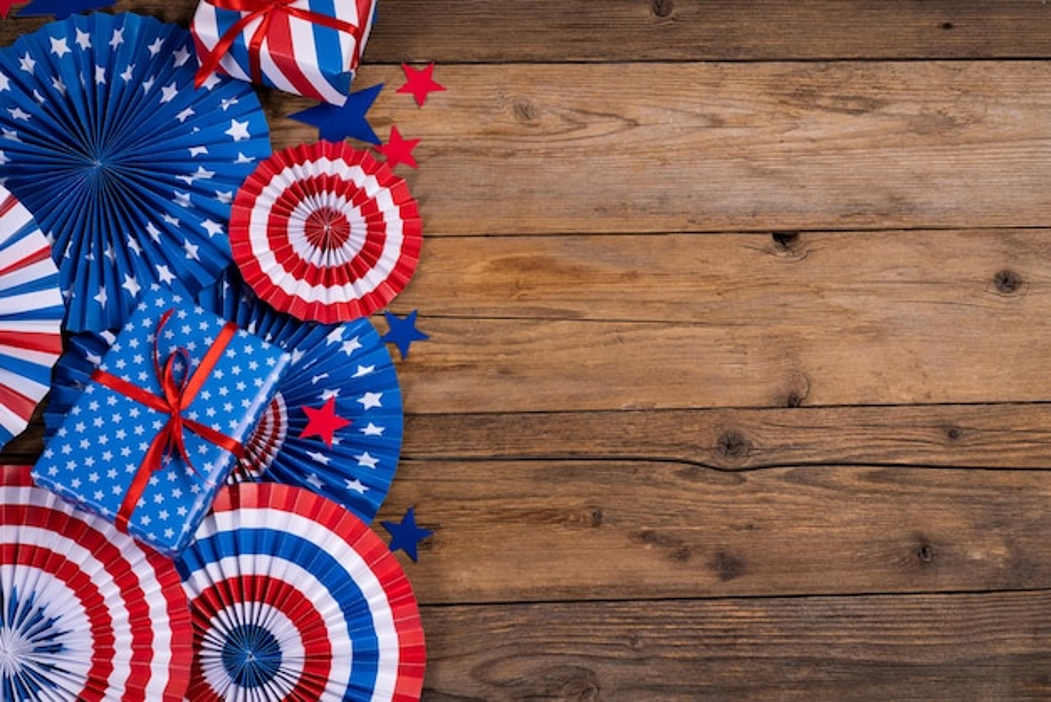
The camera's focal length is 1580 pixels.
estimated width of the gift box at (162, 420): 14 centimeters.
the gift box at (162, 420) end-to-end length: 19 centimeters.
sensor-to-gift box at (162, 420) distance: 132 centimeters.
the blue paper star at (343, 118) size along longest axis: 8 centimeters.
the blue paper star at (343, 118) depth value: 147 centimeters.
